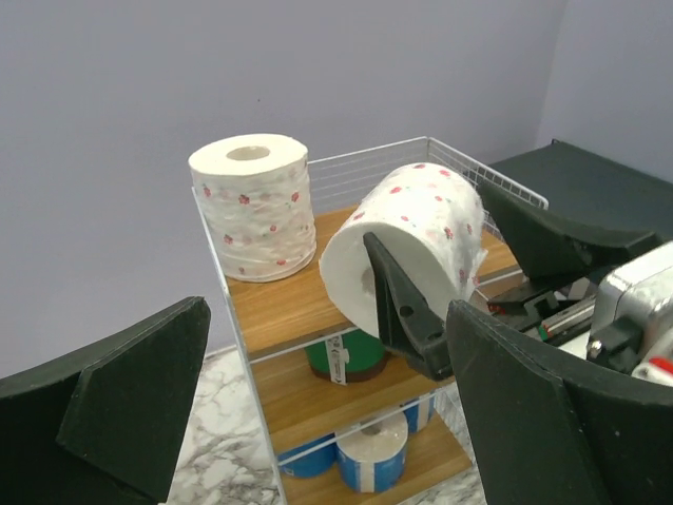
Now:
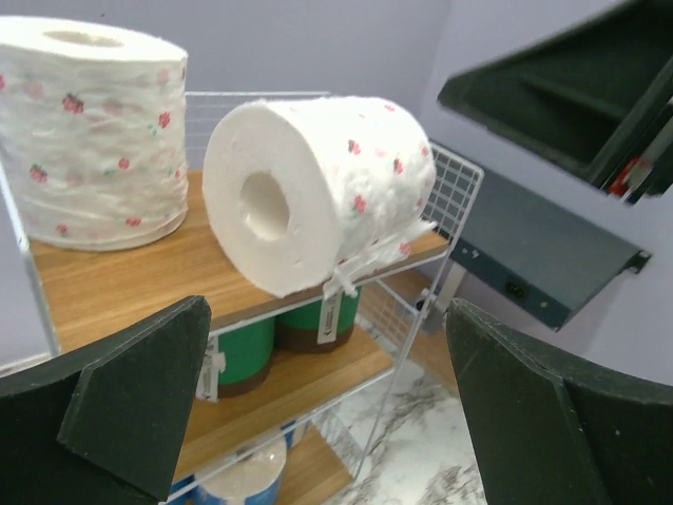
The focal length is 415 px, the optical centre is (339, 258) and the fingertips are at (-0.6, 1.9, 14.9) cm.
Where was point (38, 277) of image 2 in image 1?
[232, 305]
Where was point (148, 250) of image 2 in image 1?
[291, 279]
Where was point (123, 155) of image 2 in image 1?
[272, 223]
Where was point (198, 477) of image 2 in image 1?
[337, 434]
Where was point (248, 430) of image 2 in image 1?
[370, 406]
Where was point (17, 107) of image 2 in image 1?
[216, 204]
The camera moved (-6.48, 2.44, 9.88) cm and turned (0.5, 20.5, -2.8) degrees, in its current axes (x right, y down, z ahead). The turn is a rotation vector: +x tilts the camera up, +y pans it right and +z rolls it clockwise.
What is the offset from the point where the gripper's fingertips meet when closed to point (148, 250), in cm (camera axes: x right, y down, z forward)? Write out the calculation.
Match in image 1: (291, 279)
Lens distortion: small
Without the rotation = (291, 279) rotated by (-0.5, -20.5, 2.8) degrees = (125, 279)
Shift in y = 279 − 250 = 29 px
Pixels from centre = 279 − 258 = 21 px
Depth = (focal length × move down − pixels from centre × move ahead) ÷ shift = (415 × 2.44 − 21 × 9.88) ÷ 29 = (1012.6 − 207.48) ÷ 29 = 805.12 ÷ 29 = 27.8 cm
Right of the camera ≈ -12.9 cm
Down from the camera ≈ -0.5 cm
From the fingertips = (right, down, depth) − fingertips = (-12.9, -0.5, 27.8) − (-0.6, 1.9, 14.9) = (-12.3, -2.4, 12.9) cm
Between the fingers? no
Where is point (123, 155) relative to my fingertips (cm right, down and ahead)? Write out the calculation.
Match in image 1: (272, 223)
Lens distortion: small
Without the rotation = (272, 223) rotated by (-0.5, -20.5, 2.8) degrees = (105, 215)
Shift in y = 215 − 155 = 60 px
Pixels from centre = 215 − 258 = -43 px
Depth = (focal length × move down − pixels from centre × move ahead) ÷ shift = (415 × 2.44 − (-43) × 9.88) ÷ 60 = (1012.6 − (-424.84)) ÷ 60 = 1437.44 ÷ 60 = 24.0 cm
Right of the camera = (x − centre x) × depth ÷ focal length = (123 − 339) × 24.0 ÷ 415 = -12.5 cm
Down from the camera = (y − centre y) × depth ÷ focal length = (155 − 258) × 24.0 ÷ 415 = -6.0 cm
From the fingertips = (right, down, depth) − fingertips = (-12.5, -6.0, 24.0) − (-0.6, 1.9, 14.9) = (-11.9, -7.9, 9.1) cm
Between the fingers? no
